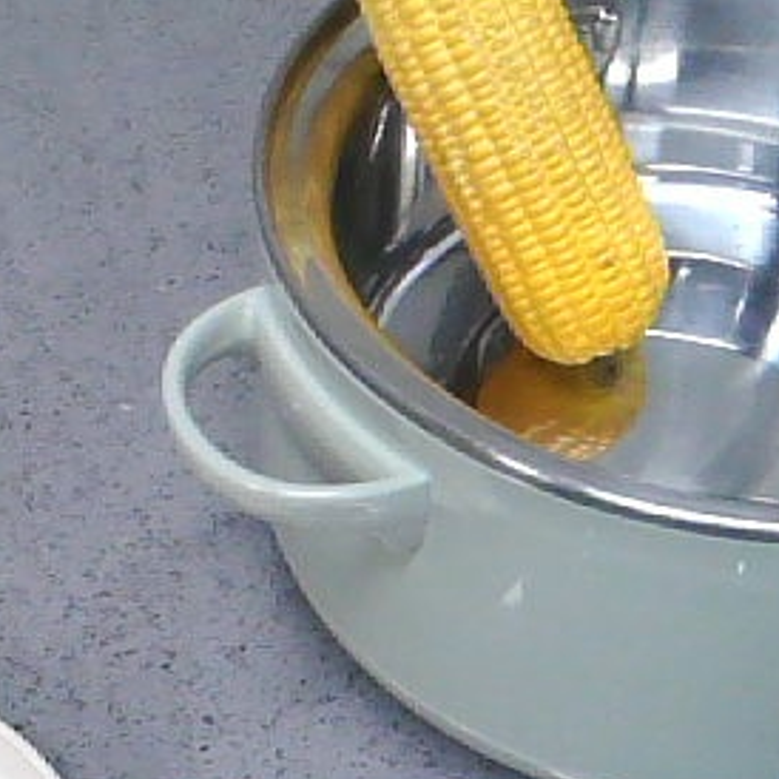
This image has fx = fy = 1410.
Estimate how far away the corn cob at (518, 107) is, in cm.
36.6
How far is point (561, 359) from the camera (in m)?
0.397
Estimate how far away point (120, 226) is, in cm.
53.9
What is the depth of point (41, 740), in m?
0.399
